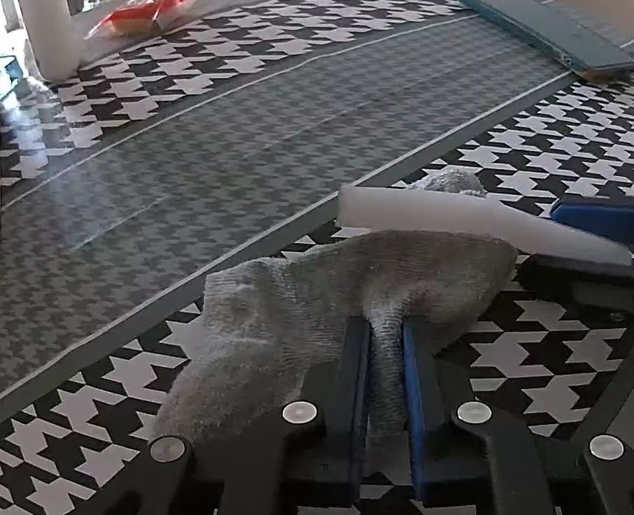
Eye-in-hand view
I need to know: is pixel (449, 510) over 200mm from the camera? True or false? false
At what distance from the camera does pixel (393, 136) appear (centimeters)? 19.6cm
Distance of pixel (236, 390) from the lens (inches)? 4.6in
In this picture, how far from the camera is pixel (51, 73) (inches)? 9.8in
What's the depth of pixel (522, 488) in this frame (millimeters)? 57mm
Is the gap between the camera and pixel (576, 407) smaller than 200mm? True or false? true
